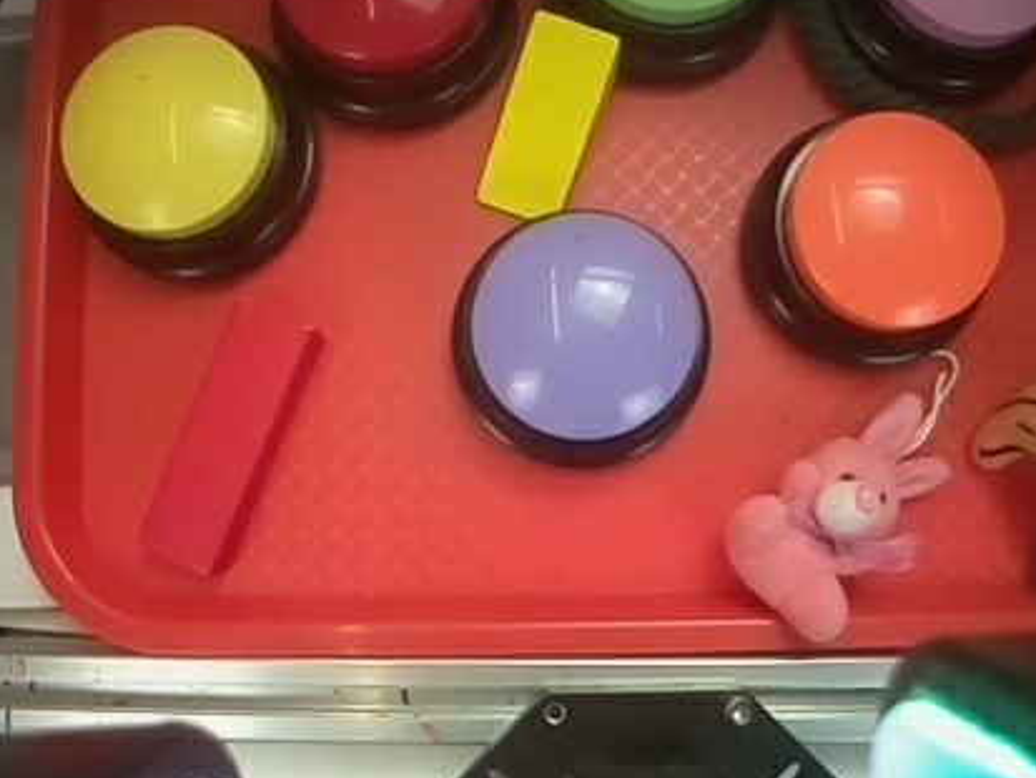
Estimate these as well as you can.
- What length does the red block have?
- About 9.5 cm
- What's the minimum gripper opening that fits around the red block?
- About 3.2 cm
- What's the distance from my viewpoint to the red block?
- About 28.2 cm
